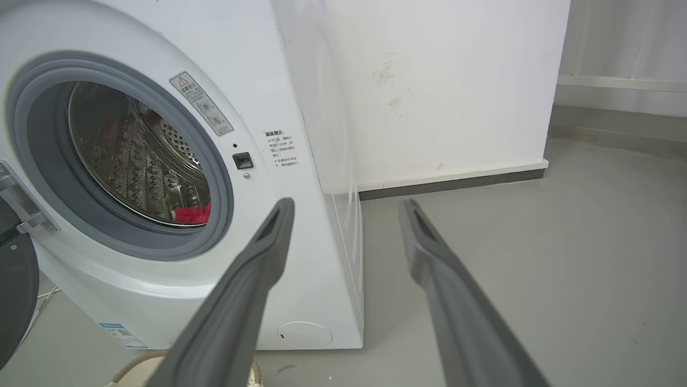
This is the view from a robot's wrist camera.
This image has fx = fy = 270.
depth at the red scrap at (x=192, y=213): 624 millimetres
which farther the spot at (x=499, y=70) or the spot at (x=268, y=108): the spot at (x=499, y=70)
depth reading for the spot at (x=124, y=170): 628 millimetres
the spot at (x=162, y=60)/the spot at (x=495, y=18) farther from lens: the spot at (x=495, y=18)
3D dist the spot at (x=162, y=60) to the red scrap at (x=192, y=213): 417 millimetres
